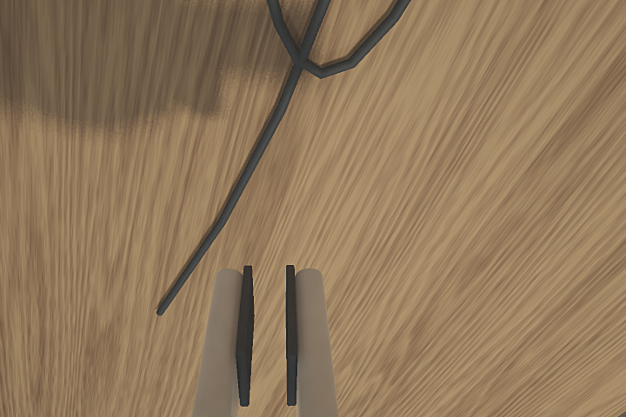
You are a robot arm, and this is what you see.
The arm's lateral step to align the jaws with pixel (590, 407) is twenty-one centimetres to the right.
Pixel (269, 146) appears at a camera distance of twenty centimetres.
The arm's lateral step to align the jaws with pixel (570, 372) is eighteen centimetres to the right.
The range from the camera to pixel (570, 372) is twenty-eight centimetres.
